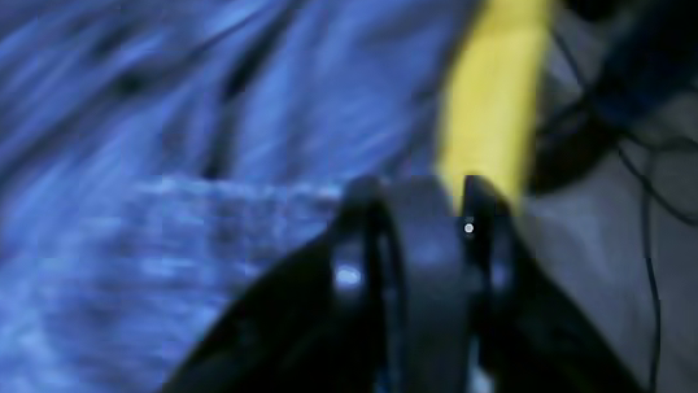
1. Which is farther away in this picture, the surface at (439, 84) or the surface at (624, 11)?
surface at (624, 11)
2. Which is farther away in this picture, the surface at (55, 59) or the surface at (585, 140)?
surface at (585, 140)
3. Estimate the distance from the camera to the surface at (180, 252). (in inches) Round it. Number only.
7
